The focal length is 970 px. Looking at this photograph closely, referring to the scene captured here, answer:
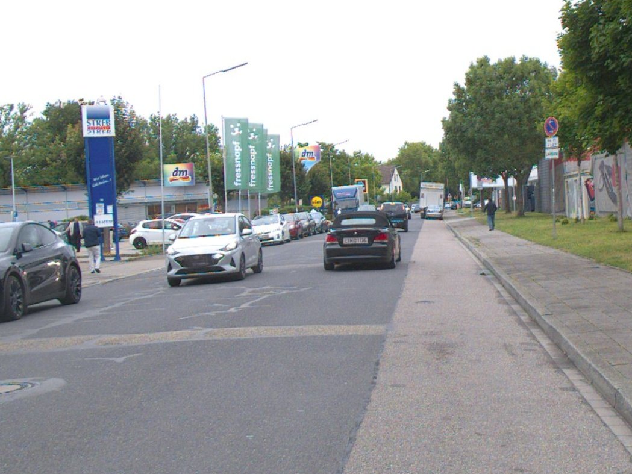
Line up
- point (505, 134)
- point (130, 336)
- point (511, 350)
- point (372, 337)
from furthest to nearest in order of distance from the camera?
1. point (505, 134)
2. point (130, 336)
3. point (372, 337)
4. point (511, 350)

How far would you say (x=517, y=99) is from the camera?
60.2 meters

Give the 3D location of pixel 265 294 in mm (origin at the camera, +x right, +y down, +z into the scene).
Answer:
(-897, 978, 17739)

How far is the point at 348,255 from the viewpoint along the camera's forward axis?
2263 centimetres

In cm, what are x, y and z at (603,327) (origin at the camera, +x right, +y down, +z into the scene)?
(315, 95, 1047)

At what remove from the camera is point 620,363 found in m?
8.27

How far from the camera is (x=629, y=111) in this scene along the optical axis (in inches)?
777

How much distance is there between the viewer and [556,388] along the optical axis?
8054 mm

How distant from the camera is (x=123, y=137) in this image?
149ft

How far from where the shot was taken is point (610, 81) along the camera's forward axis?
2012 cm

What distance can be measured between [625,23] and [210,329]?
1037cm

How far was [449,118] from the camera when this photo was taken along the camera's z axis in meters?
63.1

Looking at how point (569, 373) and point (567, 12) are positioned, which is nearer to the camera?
point (569, 373)

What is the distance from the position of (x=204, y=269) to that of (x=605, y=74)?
9.73m

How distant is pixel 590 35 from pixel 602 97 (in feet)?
4.23

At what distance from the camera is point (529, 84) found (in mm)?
61578

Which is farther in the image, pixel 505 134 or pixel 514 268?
pixel 505 134

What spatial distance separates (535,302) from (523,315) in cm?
37

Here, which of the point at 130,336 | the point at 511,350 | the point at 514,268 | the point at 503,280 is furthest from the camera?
the point at 514,268

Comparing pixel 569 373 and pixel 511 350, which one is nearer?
pixel 569 373

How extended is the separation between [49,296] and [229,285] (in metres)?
3.80

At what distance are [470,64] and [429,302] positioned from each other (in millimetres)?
51834

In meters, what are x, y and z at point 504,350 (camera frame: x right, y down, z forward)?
(2.00, 1.15, 10.23)
